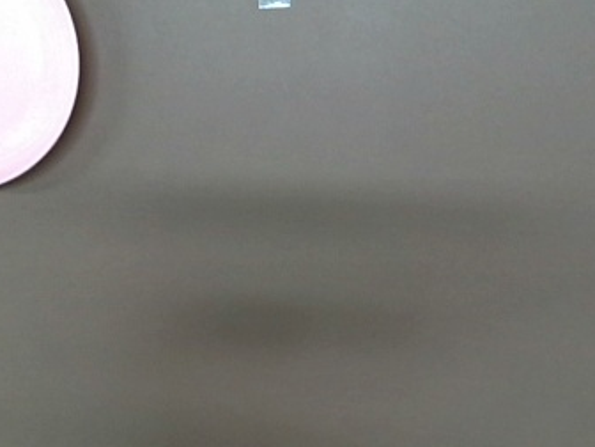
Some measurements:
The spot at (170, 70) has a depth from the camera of 20 inches.
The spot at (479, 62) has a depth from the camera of 20 inches.
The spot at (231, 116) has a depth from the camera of 21 inches.
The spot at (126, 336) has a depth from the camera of 22 inches.
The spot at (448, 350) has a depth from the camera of 22 inches.
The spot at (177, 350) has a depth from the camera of 22 inches.
